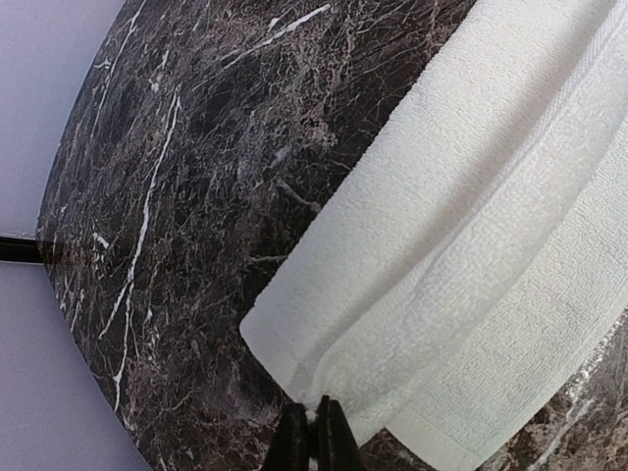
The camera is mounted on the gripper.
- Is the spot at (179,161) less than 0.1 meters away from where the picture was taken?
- no
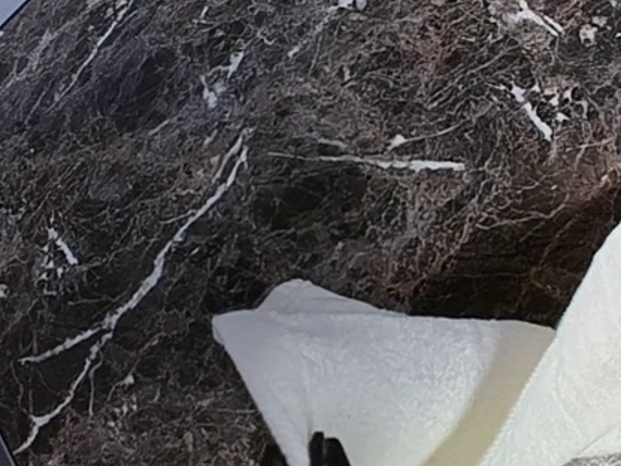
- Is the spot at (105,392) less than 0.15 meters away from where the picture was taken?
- no
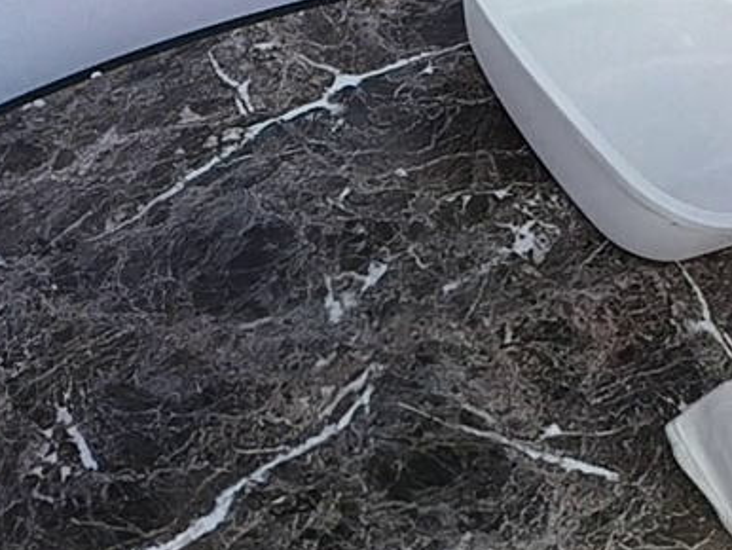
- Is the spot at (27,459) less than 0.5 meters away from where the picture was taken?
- yes
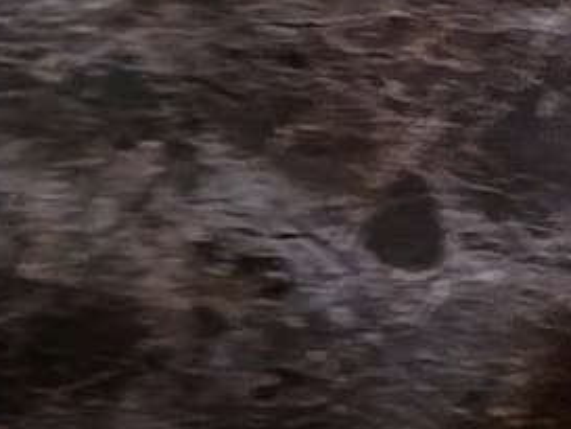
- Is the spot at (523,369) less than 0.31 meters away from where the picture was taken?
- yes
